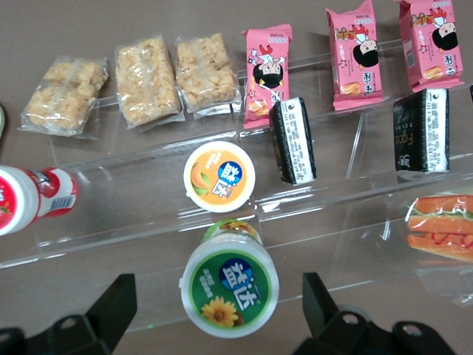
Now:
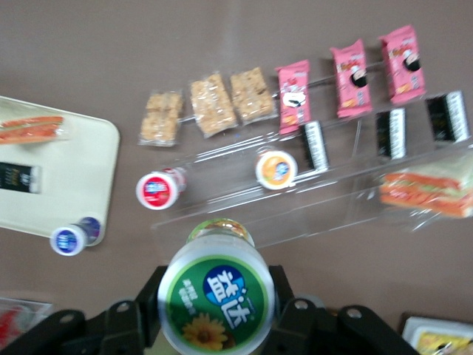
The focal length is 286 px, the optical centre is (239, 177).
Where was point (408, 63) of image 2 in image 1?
[441, 35]
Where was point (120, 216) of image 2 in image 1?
out of view
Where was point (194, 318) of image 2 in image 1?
moved
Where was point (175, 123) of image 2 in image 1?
[83, 102]
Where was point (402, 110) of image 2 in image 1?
[444, 92]
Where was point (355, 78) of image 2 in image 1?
[362, 51]
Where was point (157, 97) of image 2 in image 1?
[64, 65]
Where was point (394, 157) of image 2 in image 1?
[431, 170]
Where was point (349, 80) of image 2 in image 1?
[353, 55]
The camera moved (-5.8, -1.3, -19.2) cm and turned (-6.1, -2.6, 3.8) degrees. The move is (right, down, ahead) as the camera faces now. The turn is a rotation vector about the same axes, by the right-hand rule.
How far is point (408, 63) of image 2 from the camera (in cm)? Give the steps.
In image 1: (441, 35)
Lens distortion: small
Corrected for the turn = (441, 35) rotated by (6.1, 2.6, -3.8) degrees = (463, -26)
Shift in y = -26 - 63 = -89 px
Pixels from centre = -26 - 177 = -203 px
Depth = (focal length · move down - pixels from centre · move ahead) / shift = (286 · (-1.3) - (-203) · (-19.2)) / (-89) = (-371.8 - 3897.6) / (-89) = -4269.4 / (-89) = 48.0 cm
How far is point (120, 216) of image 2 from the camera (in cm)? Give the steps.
In image 1: out of view, so can't triangulate
Depth ≈ 59.6 cm
